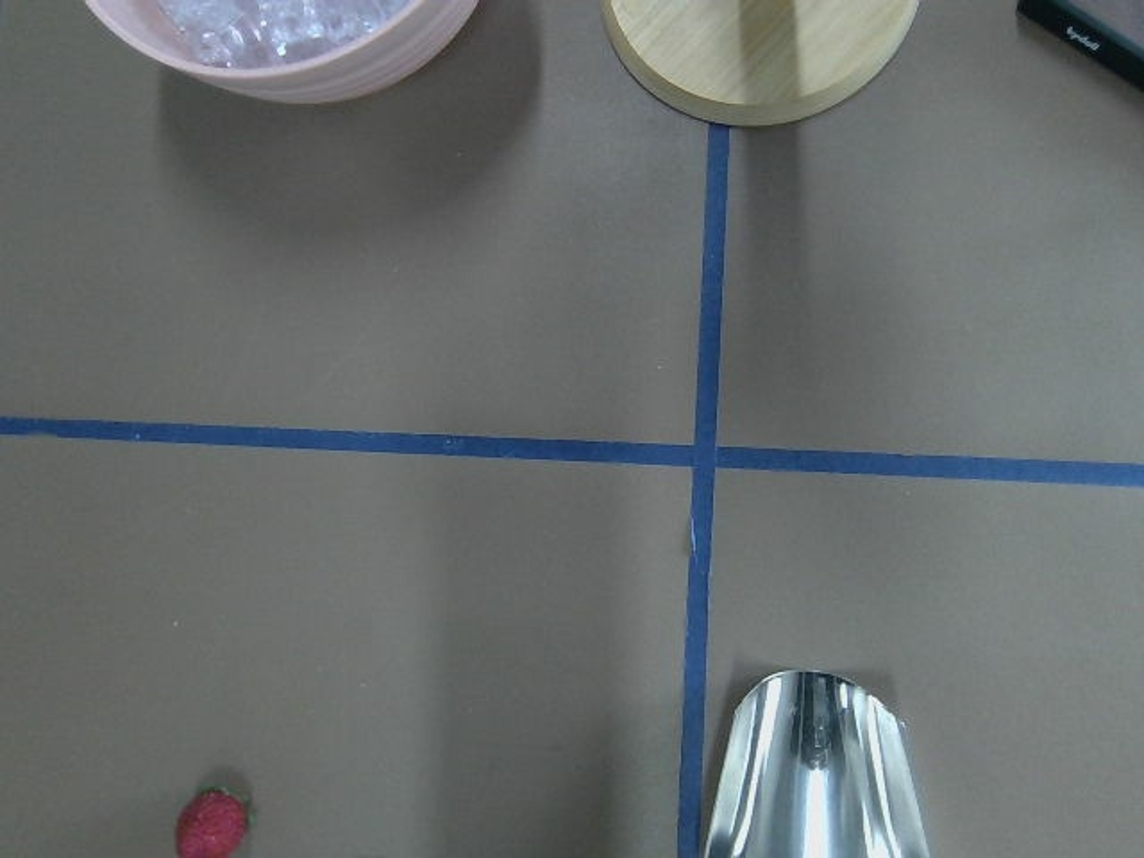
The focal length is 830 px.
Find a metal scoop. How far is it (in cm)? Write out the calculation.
Location: (815, 782)
Endpoints: (724, 764), (908, 764)
Span in pixels = 908 - 724 = 184 px
Physical span: about 7.8 cm
Depth = focal length * physical span / span in pixels = 830 * 7.8 / 184 = 35.2 cm
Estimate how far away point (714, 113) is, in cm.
38.8
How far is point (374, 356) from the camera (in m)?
0.409
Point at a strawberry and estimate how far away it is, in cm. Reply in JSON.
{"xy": [211, 826], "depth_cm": 38.3}
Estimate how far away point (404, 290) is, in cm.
40.9
